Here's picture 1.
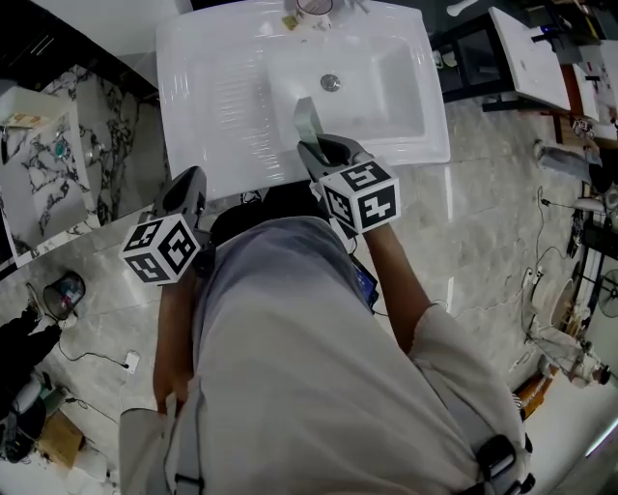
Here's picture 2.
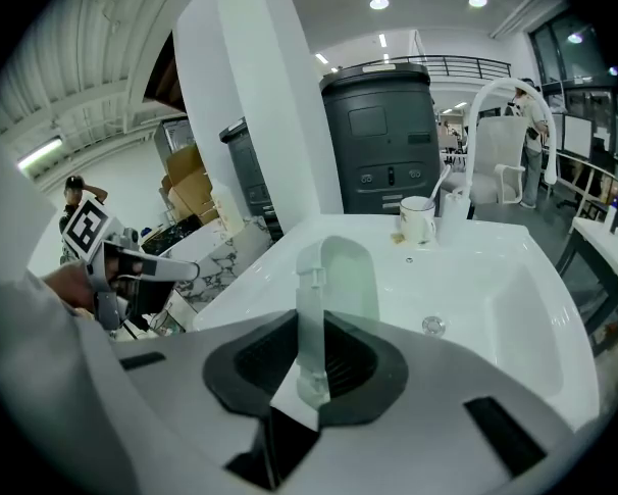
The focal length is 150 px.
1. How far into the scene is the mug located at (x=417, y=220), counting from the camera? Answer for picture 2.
approximately 28.2 centimetres
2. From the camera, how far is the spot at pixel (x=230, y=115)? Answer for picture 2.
approximately 98.6 centimetres
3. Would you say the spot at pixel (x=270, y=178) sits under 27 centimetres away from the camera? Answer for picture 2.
no
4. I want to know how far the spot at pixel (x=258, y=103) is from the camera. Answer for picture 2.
approximately 36.4 centimetres
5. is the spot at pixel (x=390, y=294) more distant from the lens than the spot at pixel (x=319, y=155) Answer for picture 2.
no
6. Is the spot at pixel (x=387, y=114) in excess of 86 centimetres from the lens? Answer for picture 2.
no
